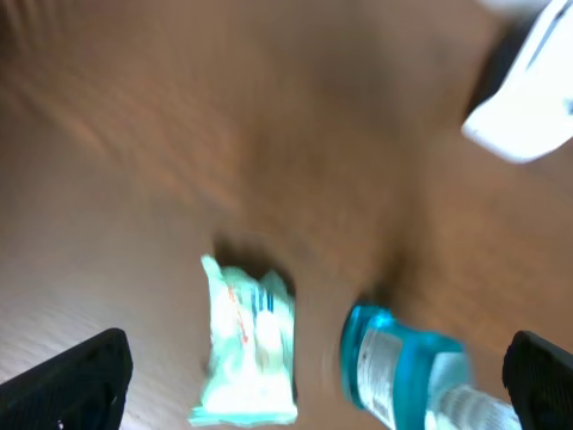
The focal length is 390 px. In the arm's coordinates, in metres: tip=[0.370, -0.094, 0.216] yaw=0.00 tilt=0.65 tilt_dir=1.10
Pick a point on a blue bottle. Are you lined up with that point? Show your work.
Blue bottle: pixel (404, 364)
Going straight down, the gripper lands at: (224, 291)
Gap right in the picture ≈ 0.102 m
Gap up in the picture ≈ -0.041 m
Picture right, in the arm's axes = (cos(yaw), sin(yaw)) = (cos(0.00), sin(0.00)) = (1.000, 0.000)
Picture up, in the arm's axes = (-sin(yaw), cos(yaw)) = (0.000, 1.000)
Move = gap right × picture right + gap up × picture up = 0.102 × (1.000, 0.000) + (-0.041) × (0.000, 1.000) = (0.102, -0.041) m
Goal = tip + move = (0.370, -0.094) + (0.102, -0.041) = (0.472, -0.135) m
Length of the move = √(0.102² + (-0.041)²) = 0.110 m
Lined up (within 0.02 m)? 0.110 ≥ 0.02, so no
